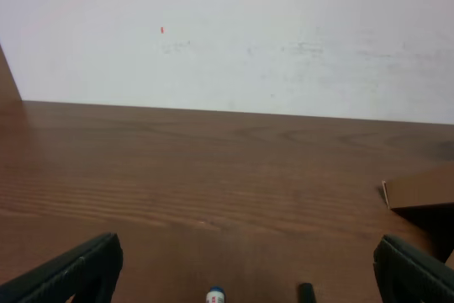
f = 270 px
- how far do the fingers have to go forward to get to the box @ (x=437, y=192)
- 0.166 m.
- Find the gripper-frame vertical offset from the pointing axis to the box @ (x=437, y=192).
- Down by 0.091 m.
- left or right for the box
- Right.
